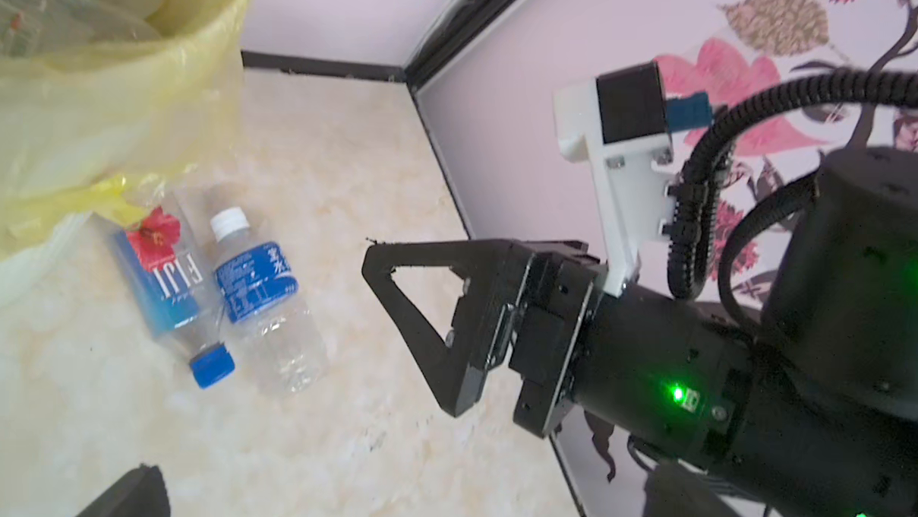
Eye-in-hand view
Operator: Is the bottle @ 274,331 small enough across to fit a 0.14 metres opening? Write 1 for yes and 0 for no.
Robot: 1
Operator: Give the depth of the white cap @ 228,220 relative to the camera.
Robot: 0.454 metres
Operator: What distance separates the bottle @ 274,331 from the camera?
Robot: 0.481 metres
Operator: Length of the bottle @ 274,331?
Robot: 0.171 metres
